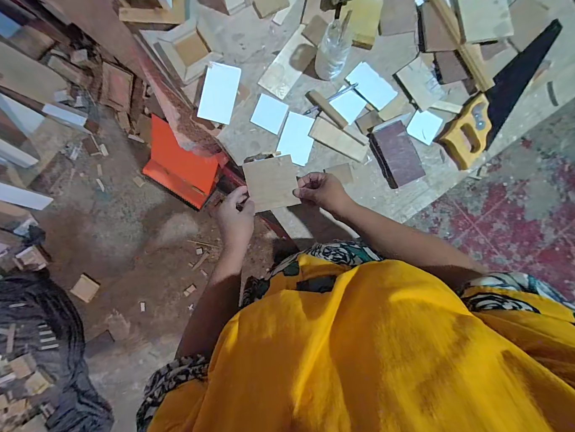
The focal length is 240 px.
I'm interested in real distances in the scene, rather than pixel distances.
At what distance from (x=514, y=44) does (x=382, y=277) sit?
686 millimetres

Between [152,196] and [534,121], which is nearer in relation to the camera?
[534,121]

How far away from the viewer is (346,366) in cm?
20.5

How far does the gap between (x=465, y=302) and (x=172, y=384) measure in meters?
0.369

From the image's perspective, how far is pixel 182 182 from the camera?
1.267 meters

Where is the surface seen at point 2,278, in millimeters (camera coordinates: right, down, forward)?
(-1442, 313, 1223)

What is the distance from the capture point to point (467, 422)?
5.98 inches

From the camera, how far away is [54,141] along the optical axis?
122.8cm

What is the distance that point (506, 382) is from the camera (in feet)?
0.561

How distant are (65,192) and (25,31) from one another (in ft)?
2.406

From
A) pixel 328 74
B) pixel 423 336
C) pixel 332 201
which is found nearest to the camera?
pixel 423 336

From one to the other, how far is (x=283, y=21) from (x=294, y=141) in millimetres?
271

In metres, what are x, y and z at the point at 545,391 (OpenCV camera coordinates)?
(0.170, 0.116, 0.160)

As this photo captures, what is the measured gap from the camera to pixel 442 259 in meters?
0.359

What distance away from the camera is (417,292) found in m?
0.250

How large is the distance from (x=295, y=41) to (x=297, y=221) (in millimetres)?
411

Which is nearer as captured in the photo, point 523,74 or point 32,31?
point 523,74

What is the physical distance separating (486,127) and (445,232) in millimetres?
735

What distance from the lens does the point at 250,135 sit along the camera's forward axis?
558 mm

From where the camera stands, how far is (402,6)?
1.786 ft

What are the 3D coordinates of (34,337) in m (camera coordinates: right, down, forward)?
(-1.288, 0.615, 1.230)

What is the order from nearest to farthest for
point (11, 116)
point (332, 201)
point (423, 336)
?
point (423, 336) → point (332, 201) → point (11, 116)

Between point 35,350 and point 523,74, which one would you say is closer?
point 523,74
